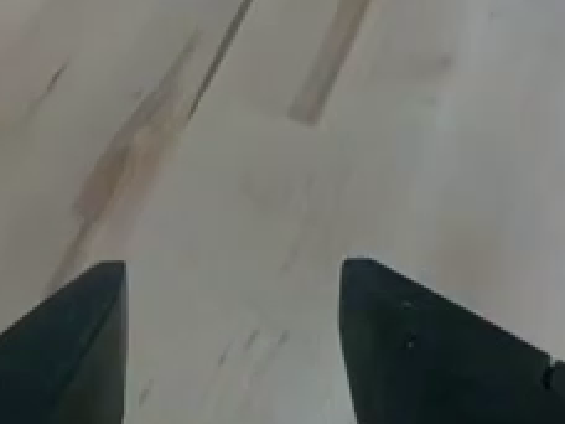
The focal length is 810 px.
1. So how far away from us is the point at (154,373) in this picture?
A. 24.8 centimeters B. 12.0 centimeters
A
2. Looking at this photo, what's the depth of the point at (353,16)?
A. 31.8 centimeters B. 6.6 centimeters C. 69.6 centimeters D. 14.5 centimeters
A
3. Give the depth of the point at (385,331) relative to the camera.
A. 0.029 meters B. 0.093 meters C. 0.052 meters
B
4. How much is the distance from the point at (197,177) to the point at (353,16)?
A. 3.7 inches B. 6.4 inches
A
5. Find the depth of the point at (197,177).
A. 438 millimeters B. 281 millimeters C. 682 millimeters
B
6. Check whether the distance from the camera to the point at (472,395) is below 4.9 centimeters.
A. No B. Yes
A
